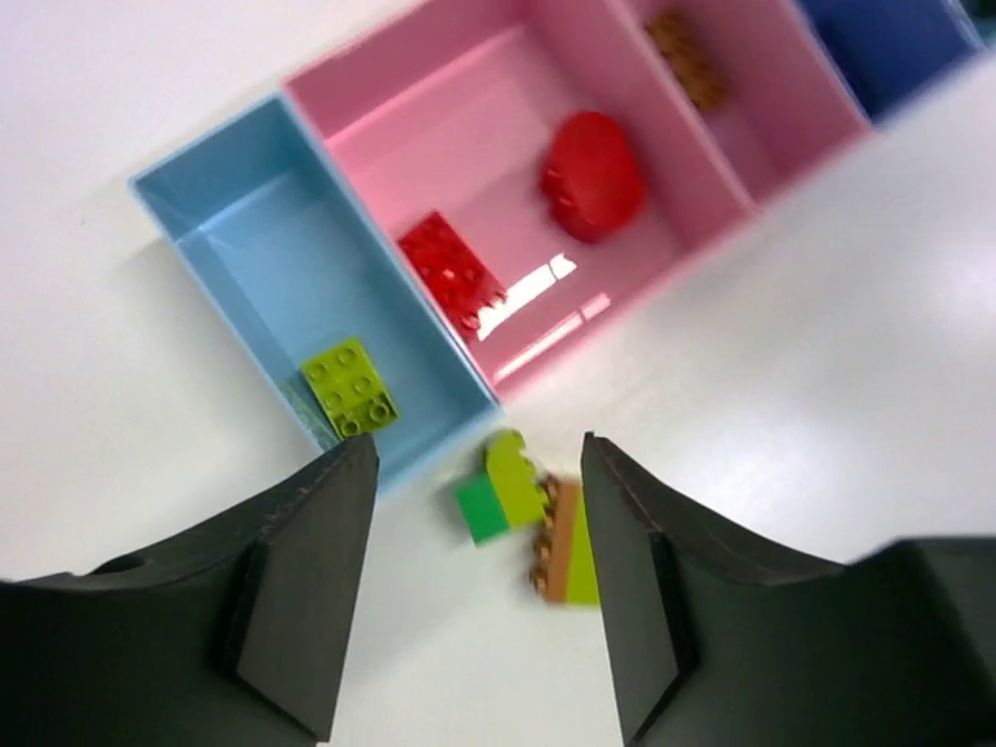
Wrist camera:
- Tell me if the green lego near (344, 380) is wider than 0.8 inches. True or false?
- true
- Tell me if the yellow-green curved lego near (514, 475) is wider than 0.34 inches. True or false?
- true
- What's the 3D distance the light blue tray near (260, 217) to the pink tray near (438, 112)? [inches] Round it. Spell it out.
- four inches
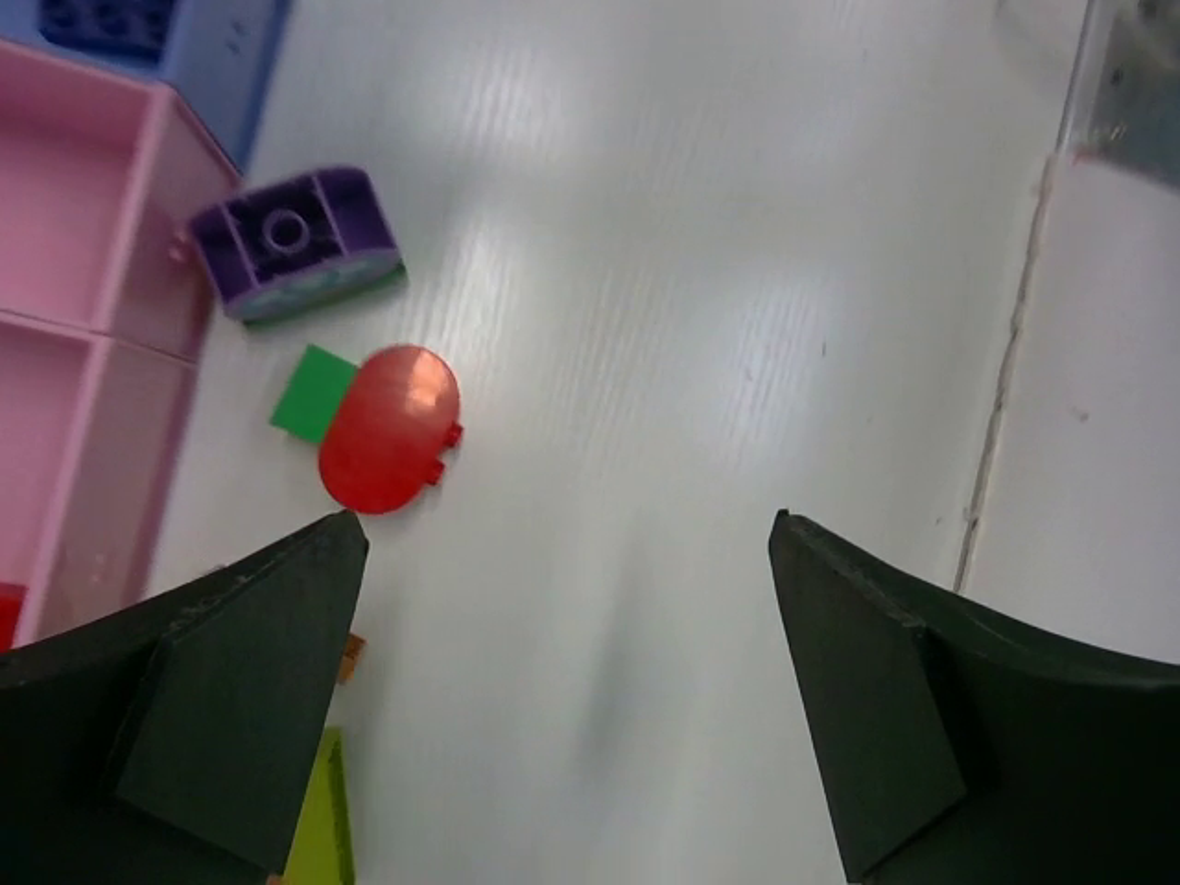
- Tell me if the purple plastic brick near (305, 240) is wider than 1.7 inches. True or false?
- true
